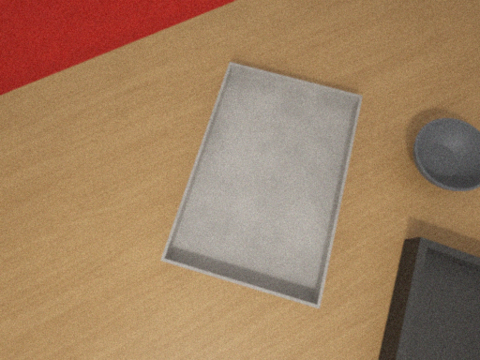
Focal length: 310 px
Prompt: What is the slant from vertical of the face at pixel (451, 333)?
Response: About 90°.

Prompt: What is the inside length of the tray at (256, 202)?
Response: About 25.9 centimeters.

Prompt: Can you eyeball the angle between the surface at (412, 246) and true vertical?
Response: About 0°.

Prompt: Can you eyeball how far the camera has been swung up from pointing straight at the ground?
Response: About 16°.

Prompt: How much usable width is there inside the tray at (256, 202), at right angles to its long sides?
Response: About 17.2 centimeters.

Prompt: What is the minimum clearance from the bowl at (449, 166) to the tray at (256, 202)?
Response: About 7.0 centimeters.

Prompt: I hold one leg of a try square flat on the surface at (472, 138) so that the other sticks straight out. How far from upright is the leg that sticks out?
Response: About 68°.

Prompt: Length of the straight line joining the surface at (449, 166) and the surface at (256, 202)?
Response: About 25.1 centimeters.

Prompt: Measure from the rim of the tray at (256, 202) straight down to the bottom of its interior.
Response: About 2.1 centimeters.

